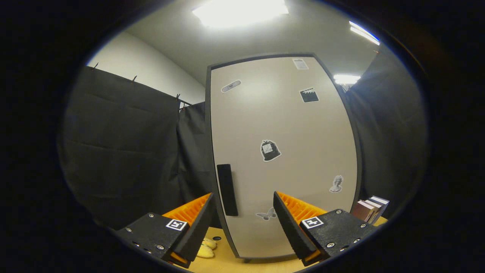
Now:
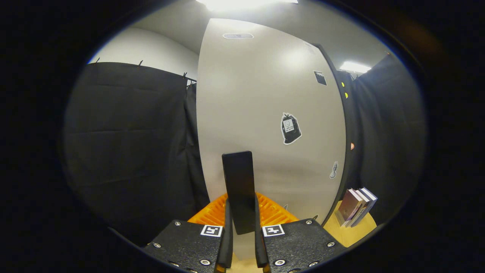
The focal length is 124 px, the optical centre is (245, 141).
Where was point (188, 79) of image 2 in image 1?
[181, 102]
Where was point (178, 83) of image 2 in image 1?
[170, 105]
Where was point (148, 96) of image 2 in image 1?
[145, 117]
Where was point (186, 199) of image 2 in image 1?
hidden
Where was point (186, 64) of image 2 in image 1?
[179, 85]
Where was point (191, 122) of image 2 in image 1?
[186, 145]
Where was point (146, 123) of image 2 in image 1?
[143, 143]
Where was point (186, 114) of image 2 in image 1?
[180, 137]
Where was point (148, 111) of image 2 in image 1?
[145, 132]
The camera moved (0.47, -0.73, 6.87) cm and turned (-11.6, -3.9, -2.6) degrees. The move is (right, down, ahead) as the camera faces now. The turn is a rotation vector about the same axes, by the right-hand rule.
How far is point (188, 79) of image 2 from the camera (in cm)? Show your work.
In image 1: (181, 102)
Lens distortion: too large to triangulate
Depth by eye ≈ 124.3 cm
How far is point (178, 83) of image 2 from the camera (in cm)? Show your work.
In image 1: (170, 105)
Lens distortion: too large to triangulate
Depth by eye ≈ 108.4 cm
